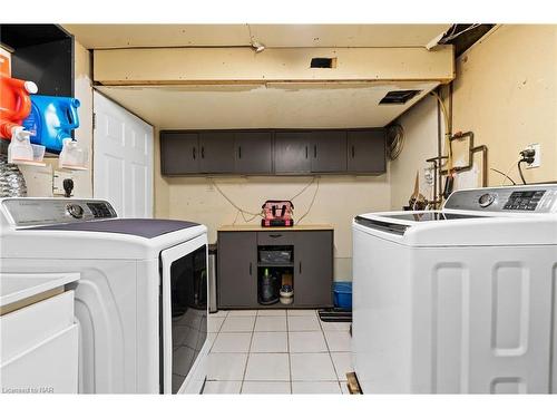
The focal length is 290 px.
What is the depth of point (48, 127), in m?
1.53
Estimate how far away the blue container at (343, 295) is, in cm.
314.8
